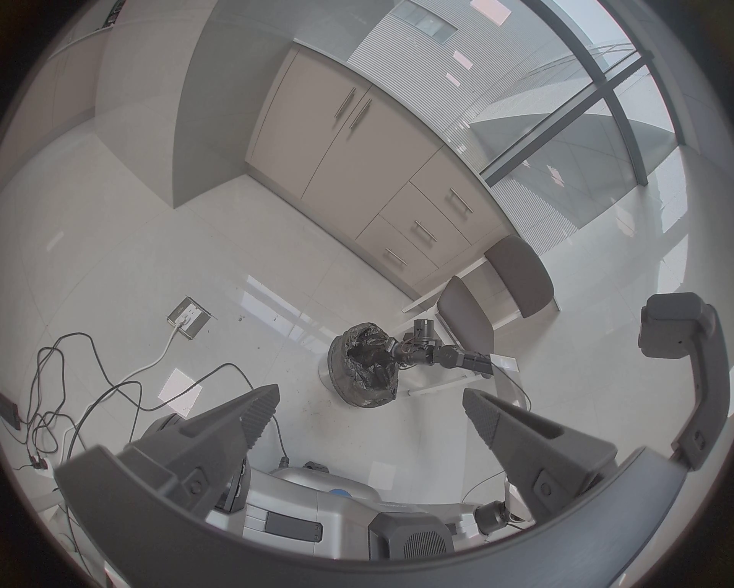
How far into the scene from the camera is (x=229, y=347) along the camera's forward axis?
0.583 metres

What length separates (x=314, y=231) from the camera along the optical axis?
110.6cm

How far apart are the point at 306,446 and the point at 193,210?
1096 mm

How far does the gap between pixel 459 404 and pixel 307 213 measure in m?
1.568

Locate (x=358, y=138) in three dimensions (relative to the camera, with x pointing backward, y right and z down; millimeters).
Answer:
(-709, -35, -663)

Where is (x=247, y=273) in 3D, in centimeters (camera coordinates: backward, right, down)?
(-74.5, -49.7, -8.3)

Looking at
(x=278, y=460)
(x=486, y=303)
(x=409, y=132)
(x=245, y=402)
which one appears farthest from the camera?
(x=486, y=303)

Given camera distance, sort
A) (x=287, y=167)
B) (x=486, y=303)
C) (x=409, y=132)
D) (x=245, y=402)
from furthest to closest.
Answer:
(x=486, y=303) > (x=287, y=167) > (x=409, y=132) > (x=245, y=402)

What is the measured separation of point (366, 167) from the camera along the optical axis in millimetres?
794

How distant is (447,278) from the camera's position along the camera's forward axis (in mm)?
1100

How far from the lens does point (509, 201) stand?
109.5cm

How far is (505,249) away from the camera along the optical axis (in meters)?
0.763

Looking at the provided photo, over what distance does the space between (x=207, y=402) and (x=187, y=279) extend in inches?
17.49

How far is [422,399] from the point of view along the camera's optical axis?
39.11 inches

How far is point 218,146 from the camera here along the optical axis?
24.22 inches

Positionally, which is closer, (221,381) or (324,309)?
(221,381)

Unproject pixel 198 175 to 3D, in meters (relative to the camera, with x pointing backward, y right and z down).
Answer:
(-0.633, -0.753, -0.533)

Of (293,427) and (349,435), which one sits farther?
(349,435)

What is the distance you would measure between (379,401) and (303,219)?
1020 millimetres

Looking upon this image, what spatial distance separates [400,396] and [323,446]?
46.3 centimetres

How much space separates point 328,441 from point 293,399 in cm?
21.0

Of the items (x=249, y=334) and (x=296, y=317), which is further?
(x=296, y=317)

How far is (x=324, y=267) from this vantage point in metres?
1.022
